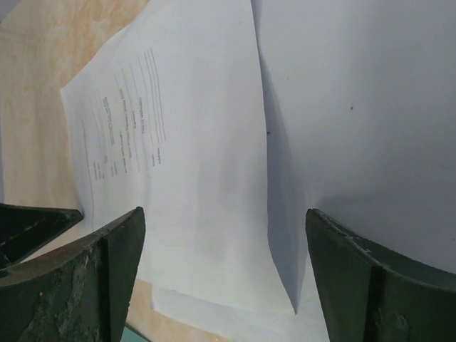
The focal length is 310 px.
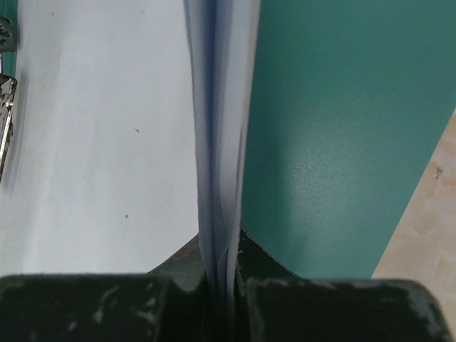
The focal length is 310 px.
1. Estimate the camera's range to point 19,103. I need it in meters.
0.171 m
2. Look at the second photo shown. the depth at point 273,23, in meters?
0.144 m
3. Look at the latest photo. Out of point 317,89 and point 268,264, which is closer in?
Point 268,264
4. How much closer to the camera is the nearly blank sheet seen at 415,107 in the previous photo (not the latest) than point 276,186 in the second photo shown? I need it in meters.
0.046 m
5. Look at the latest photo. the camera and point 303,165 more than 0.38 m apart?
No
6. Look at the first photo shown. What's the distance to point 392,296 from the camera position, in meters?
0.070 m
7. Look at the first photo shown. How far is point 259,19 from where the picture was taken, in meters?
0.163 m
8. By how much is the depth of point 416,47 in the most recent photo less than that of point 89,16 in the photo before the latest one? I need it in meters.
0.176 m
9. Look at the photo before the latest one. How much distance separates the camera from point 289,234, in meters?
0.156 m
